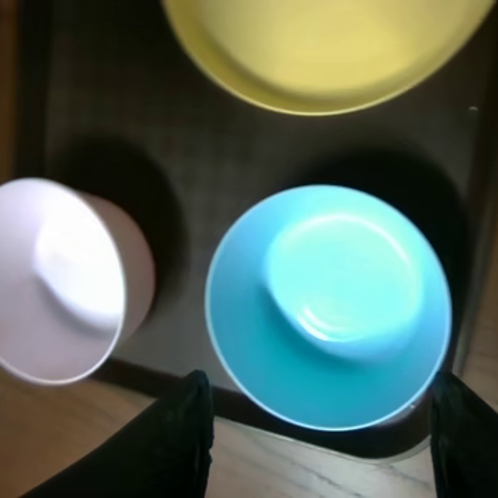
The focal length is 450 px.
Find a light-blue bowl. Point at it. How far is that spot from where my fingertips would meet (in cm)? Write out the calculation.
Where the fingertips would meet: pixel (314, 411), depth ≈ 9.5 cm
Light-blue bowl: pixel (334, 382), depth ≈ 24.6 cm
Ahead = object depth − fingertip depth = 24.6 − 9.5 = 15.1 cm
Right of the fingertips ≈ 1.0 cm
Down from the fingertips ≈ 4.0 cm
Distance = √(ahead² + right² + down²) = √(15.1² + 1.0² + 4.0²) = 15.7 cm
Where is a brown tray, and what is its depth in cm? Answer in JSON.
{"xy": [136, 132], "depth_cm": 28.1}
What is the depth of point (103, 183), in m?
0.291
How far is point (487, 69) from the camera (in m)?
0.228
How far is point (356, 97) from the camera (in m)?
0.237
